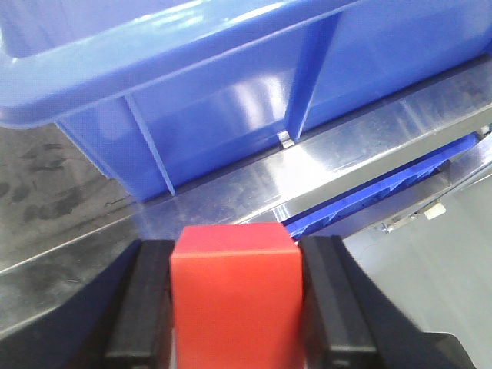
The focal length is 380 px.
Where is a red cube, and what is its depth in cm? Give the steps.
Pixel: (232, 292)
Edges: (172, 295), (303, 295)
Size in the image = 303 − 172 = 131 px
Real size ≈ 3.4 cm
Distance from the camera = focal length × real size / size in the image = 380 × 3.4 / 131 = 9.9 cm
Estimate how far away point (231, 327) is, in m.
0.098
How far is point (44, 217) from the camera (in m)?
0.276
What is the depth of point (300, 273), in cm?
9.8
